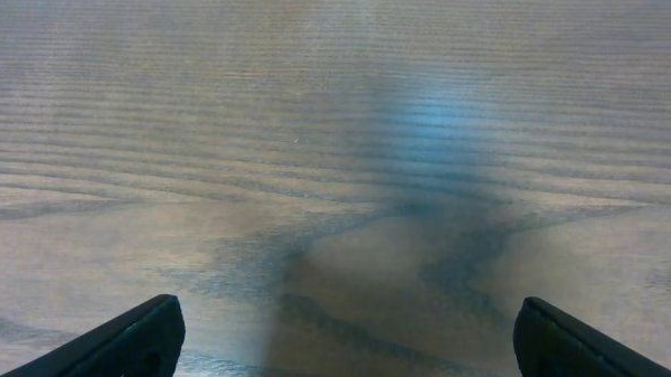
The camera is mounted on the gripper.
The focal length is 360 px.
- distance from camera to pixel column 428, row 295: 161 mm
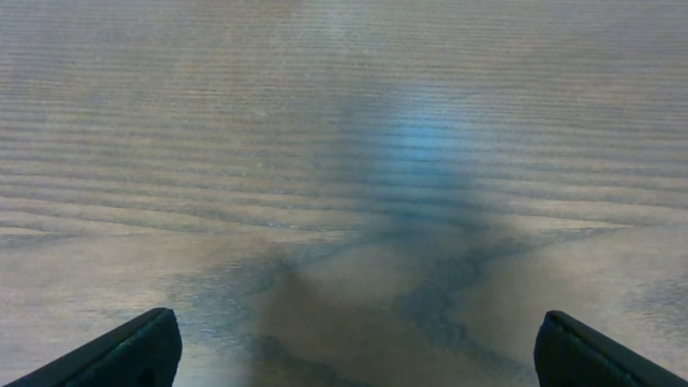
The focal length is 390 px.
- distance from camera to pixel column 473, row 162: 195 mm
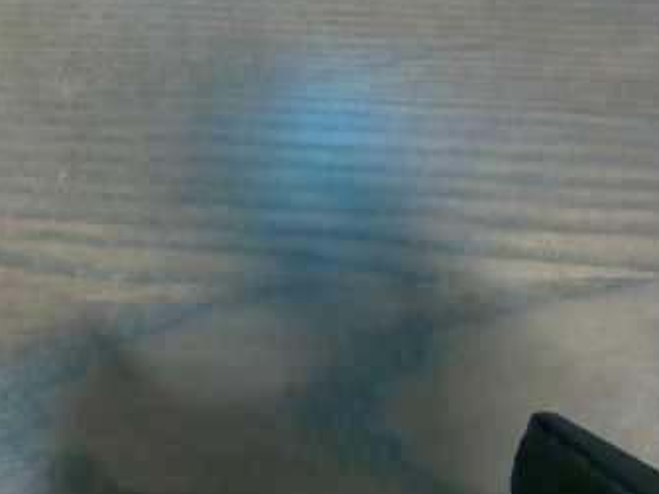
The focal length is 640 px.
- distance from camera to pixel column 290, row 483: 162 mm
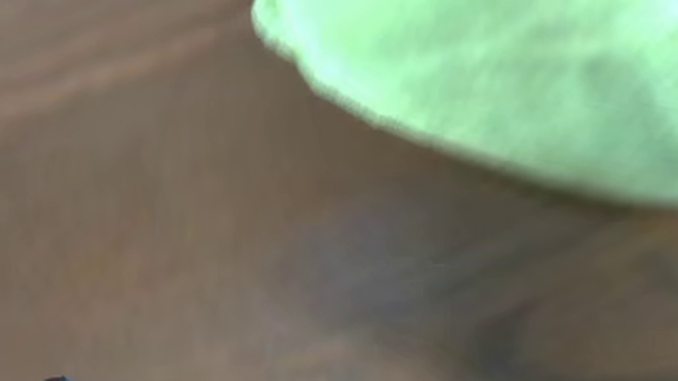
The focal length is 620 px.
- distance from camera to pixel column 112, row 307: 272 mm
